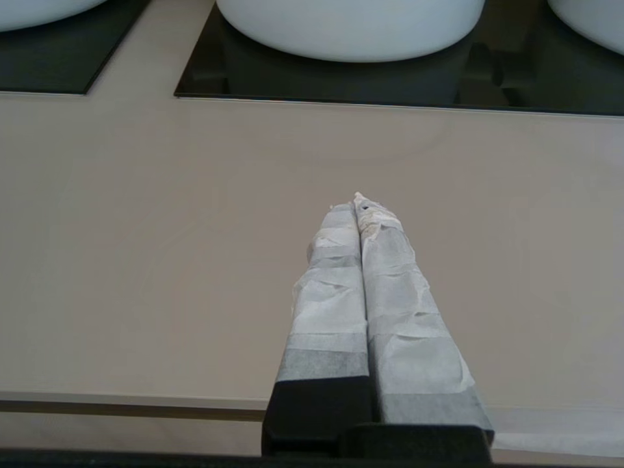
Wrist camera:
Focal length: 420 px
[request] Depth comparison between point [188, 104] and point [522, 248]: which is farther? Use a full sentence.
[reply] Between point [188, 104] and point [522, 248], the greater distance from the camera belongs to point [188, 104].
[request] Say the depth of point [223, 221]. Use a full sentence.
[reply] Point [223, 221] lies at roughly 30 cm from the camera.
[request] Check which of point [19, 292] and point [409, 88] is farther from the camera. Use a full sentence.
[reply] Given point [19, 292] and point [409, 88], the farther one from the lens is point [409, 88].
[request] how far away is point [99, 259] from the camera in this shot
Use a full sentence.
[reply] The depth at point [99, 259] is 28 cm.
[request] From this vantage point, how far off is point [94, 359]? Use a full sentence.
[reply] Measured from the camera, point [94, 359] is 24 cm away.
